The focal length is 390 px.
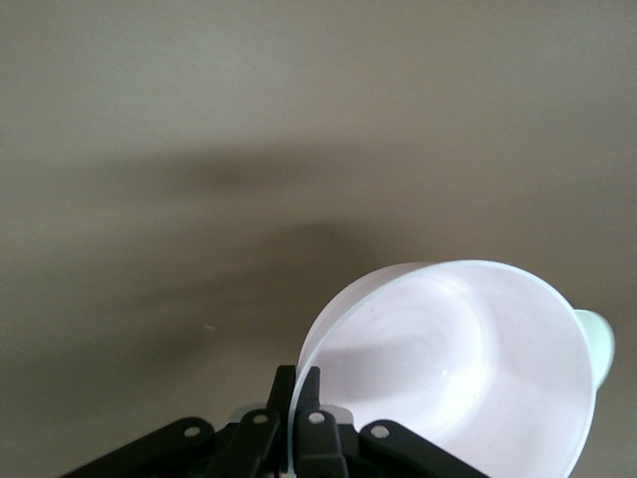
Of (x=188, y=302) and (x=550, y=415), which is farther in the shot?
(x=188, y=302)

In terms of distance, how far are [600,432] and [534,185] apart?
326mm

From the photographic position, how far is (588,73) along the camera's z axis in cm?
30.7

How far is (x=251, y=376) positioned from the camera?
31.9 centimetres

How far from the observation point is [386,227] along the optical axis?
1.006 ft

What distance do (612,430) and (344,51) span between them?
1.686 ft

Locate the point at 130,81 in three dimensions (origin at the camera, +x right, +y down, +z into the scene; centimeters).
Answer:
(-11.6, -9.9, 23.3)

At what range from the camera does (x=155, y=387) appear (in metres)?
0.302

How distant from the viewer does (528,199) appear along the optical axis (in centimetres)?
33.1

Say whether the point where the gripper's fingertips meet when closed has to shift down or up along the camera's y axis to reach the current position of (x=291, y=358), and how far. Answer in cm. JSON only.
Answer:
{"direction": "down", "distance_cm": 3.4}

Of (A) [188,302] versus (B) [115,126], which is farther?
(A) [188,302]

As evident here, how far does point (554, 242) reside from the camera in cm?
35.3

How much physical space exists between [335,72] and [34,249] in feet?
0.758

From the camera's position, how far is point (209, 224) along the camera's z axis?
0.893 feet

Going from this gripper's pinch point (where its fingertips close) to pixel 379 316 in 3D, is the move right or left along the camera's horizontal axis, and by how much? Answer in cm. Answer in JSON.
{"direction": "right", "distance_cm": 3.8}

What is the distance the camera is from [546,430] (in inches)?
6.53

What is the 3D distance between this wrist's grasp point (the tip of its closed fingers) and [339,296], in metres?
0.045

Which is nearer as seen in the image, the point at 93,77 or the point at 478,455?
the point at 478,455

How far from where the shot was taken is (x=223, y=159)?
0.855 feet

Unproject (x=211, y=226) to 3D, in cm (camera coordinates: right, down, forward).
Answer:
(-7.8, -1.2, 27.3)

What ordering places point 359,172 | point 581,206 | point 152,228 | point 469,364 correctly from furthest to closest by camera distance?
point 581,206 > point 359,172 > point 152,228 > point 469,364

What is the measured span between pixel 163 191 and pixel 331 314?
0.530 feet

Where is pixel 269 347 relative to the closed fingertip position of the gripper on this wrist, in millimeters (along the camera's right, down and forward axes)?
(-32, 22, 150)

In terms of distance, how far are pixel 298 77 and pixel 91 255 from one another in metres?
0.184

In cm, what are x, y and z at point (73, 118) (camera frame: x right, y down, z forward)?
(-15.1, -7.6, 23.2)

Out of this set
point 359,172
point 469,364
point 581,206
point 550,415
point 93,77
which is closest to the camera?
point 550,415

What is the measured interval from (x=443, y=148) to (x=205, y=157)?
0.177m
